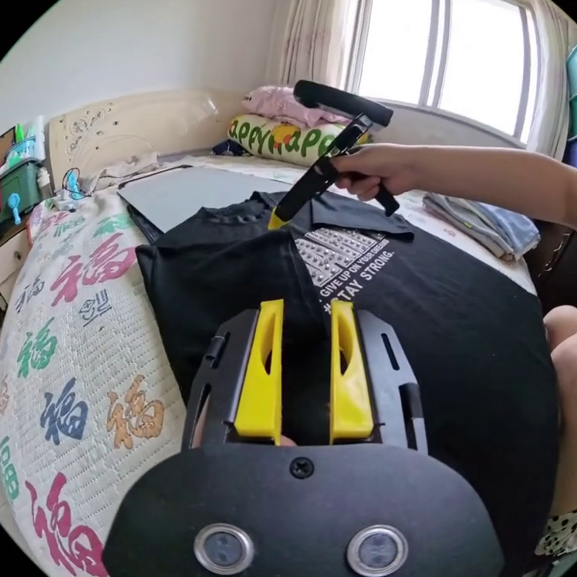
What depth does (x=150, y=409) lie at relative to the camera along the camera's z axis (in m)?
0.145

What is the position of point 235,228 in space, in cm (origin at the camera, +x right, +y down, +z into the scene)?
(-9.5, -10.6, 37.5)

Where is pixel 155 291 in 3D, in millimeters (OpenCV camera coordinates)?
(-154, 2, 226)

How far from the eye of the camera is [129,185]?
2.701 feet

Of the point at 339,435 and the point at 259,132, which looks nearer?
the point at 339,435

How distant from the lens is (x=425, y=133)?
3.549 feet

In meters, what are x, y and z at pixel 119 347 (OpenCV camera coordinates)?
(-0.184, 0.060, 0.189)

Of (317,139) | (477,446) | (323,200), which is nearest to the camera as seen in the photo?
(477,446)

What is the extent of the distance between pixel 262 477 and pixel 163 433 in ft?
0.475

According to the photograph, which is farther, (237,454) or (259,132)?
(259,132)

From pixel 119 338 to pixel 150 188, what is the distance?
755mm

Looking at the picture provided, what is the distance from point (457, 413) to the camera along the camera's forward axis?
0.136 meters

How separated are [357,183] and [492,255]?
575mm

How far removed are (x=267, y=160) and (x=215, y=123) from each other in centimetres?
76.9

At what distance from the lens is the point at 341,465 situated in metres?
0.042

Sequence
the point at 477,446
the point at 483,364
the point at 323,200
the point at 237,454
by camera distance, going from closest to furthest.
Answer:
1. the point at 237,454
2. the point at 477,446
3. the point at 483,364
4. the point at 323,200

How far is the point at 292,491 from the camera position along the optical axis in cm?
3.8

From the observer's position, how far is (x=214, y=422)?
0.061m

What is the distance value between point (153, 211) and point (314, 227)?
406 mm

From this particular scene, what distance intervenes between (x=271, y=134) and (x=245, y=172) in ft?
2.120

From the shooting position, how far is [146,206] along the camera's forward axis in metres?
0.521

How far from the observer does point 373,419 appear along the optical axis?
5.8 centimetres

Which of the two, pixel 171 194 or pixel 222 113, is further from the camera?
pixel 222 113
